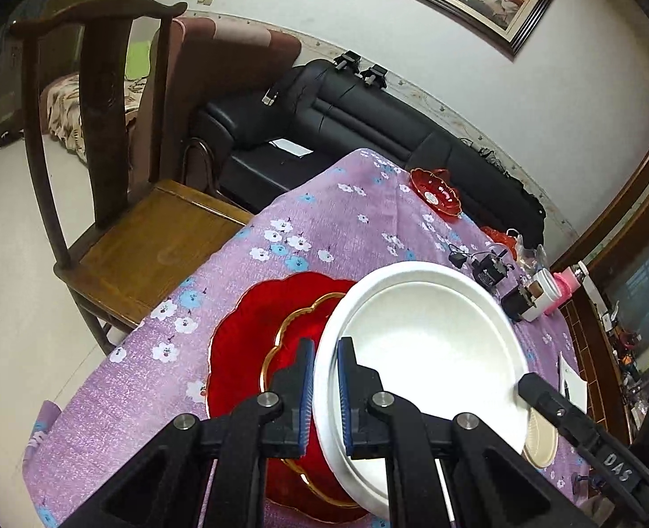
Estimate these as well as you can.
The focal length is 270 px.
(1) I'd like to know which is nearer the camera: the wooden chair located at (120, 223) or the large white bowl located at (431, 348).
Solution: The large white bowl.
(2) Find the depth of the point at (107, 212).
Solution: Approximately 49.1 cm.
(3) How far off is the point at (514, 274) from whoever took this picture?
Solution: Approximately 61.9 cm.
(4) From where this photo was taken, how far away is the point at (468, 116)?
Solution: Approximately 134.5 cm.
